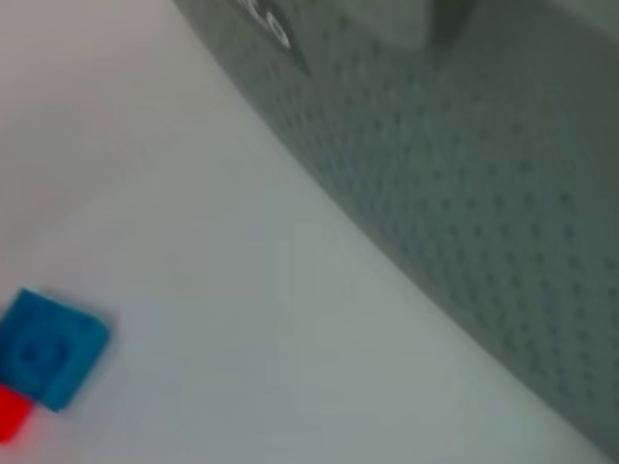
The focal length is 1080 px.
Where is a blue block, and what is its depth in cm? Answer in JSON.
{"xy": [45, 344], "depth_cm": 34.7}
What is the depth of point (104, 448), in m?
0.338
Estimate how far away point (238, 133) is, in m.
0.379
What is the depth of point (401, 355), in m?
0.331
